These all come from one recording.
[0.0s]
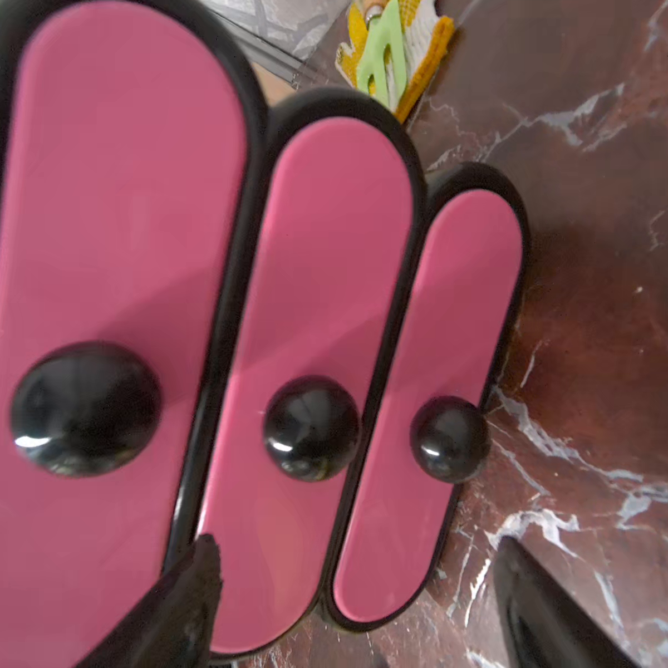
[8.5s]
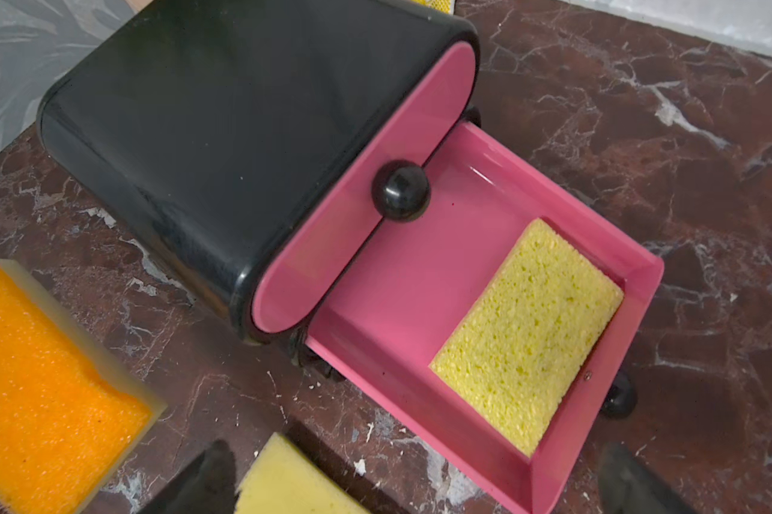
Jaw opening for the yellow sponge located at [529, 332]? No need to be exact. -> I'd estimate 76 millimeters.
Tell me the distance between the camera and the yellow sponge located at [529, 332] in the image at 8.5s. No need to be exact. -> Depth: 262 millimeters.
